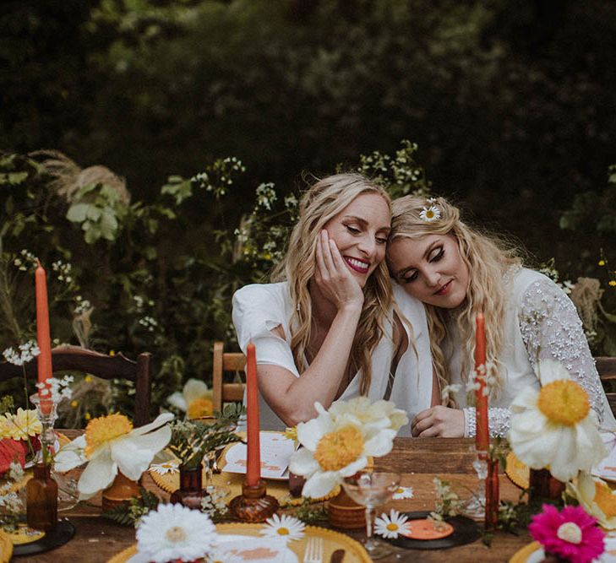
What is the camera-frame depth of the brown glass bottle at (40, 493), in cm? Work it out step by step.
Edges: (41, 463), (41, 531)
Physical span across the line of sight ≈ 12.9 cm
Span in the image = 531 − 463 = 68 px
Focal length ≈ 730 px
Distance = focal length × physical span ÷ span in the image = 730 × 12.9 ÷ 68 = 138.5 cm
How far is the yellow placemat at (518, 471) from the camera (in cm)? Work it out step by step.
Edges: (505, 461), (529, 483)
Physical span across the line of sight ≈ 7.2 cm
Span in the image = √((529 − 505)² + (483 − 461)²) = 33 px
Distance = focal length × physical span ÷ span in the image = 730 × 7.2 ÷ 33 = 159.3 cm
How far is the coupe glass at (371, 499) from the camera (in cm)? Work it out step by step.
Edges: (361, 472), (391, 553)
Physical span across the line of sight ≈ 14.7 cm
Span in the image = √((391 − 361)² + (553 − 472)²) = 86 px
Distance = focal length × physical span ÷ span in the image = 730 × 14.7 ÷ 86 = 124.8 cm
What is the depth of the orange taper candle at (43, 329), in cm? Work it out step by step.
Edges: (41, 265), (46, 413)
Physical span across the line of sight ≈ 27.0 cm
Span in the image = √((46 − 41)² + (413 − 265)²) = 148 px
Distance = focal length × physical span ÷ span in the image = 730 × 27.0 ÷ 148 = 133.2 cm
